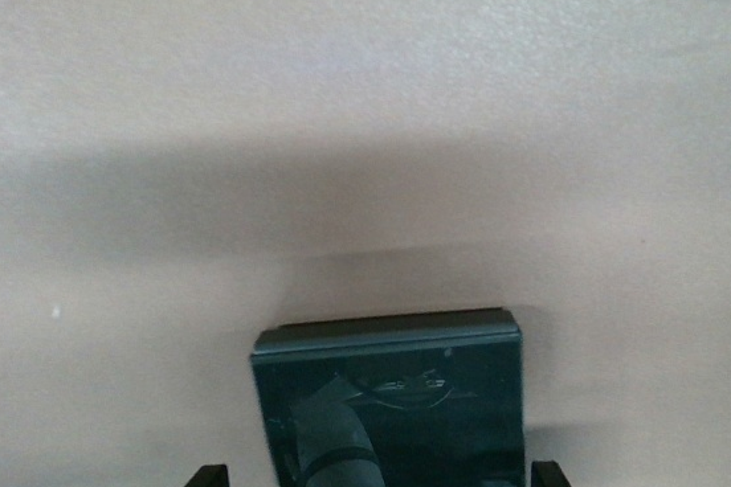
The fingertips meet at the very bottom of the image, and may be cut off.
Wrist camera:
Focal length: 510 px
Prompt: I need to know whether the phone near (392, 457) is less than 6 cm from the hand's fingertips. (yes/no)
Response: yes

